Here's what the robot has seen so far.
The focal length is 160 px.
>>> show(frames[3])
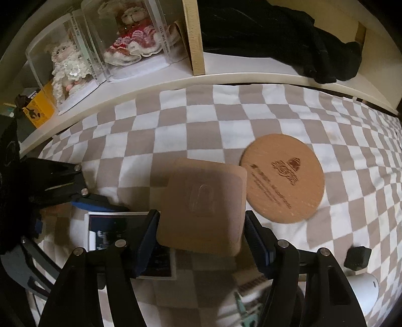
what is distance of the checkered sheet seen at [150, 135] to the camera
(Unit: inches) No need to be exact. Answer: 10
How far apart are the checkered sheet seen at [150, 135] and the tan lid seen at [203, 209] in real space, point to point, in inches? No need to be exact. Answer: 7
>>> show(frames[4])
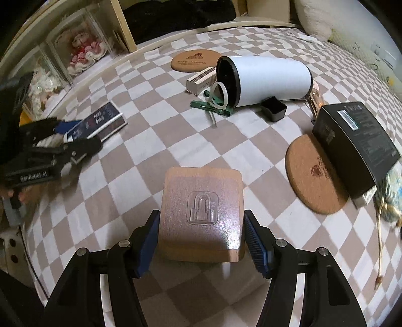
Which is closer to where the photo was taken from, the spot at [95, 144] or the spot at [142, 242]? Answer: spot at [142, 242]
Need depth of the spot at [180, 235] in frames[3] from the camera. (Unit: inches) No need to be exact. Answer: 4
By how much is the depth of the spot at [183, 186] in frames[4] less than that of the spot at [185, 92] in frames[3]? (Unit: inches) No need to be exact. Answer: 6
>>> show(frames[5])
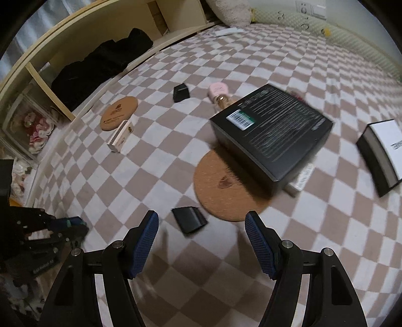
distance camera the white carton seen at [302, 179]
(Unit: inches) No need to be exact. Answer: 6
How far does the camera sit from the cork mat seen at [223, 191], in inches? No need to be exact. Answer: 7
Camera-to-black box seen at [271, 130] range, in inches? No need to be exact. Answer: 5
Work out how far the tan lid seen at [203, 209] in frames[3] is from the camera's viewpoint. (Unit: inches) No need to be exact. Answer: 4
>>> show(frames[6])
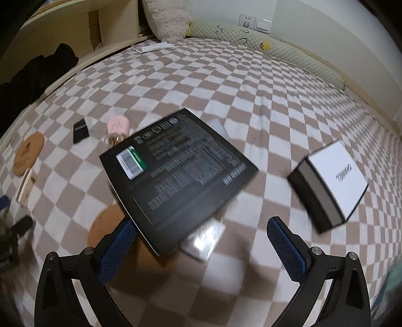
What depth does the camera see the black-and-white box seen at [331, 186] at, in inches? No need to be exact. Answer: 5
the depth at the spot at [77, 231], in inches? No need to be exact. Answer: 5
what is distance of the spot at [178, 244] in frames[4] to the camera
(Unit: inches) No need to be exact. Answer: 4
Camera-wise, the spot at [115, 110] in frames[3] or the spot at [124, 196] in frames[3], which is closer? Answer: spot at [124, 196] in frames[3]
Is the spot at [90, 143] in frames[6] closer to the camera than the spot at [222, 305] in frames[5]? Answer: No
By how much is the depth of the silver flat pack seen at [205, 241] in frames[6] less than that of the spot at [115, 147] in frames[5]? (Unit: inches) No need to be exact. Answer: 3
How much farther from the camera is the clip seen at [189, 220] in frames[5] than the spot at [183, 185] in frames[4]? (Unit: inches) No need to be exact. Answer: 1
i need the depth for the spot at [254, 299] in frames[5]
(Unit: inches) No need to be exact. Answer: 4
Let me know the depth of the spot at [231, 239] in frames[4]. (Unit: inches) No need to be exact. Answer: 4
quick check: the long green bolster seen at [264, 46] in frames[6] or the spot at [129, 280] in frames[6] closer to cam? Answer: spot at [129, 280] in frames[6]
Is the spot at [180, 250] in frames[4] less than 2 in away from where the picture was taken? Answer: No
